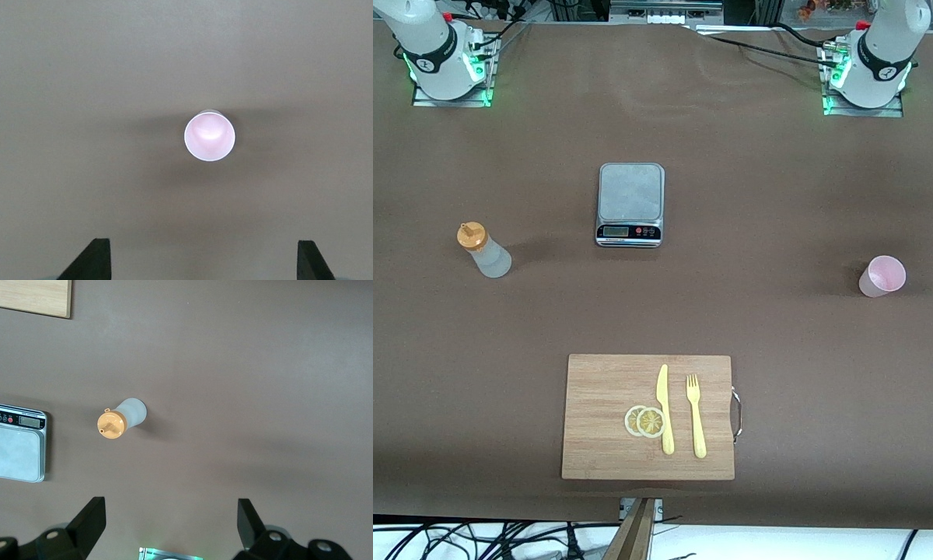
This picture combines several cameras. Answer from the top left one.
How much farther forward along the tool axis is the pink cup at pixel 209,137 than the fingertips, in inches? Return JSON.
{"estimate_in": 15.6}
